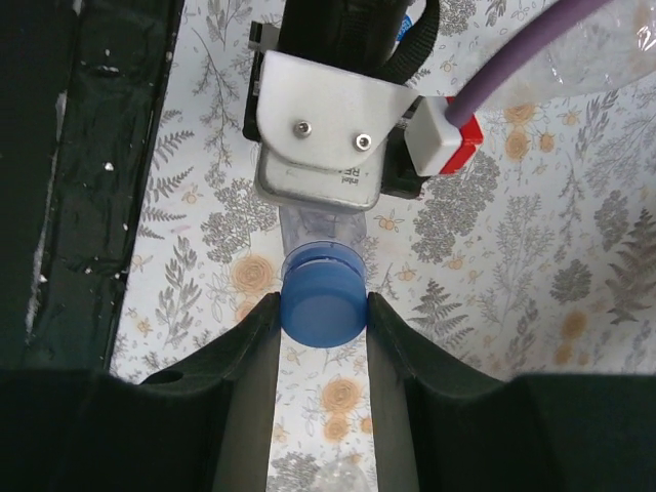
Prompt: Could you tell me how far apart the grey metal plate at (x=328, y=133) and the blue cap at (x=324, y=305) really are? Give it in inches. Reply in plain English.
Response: About 2.2 in apart.

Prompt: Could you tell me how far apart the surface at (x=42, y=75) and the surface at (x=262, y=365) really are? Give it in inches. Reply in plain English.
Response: About 13.2 in apart.

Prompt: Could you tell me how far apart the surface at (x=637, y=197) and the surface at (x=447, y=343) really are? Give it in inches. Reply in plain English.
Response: About 11.8 in apart.

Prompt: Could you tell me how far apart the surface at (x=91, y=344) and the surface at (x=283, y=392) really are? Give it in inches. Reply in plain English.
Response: About 7.5 in apart.

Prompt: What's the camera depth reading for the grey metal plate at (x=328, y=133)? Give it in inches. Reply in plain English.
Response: About 5.0 in from the camera.

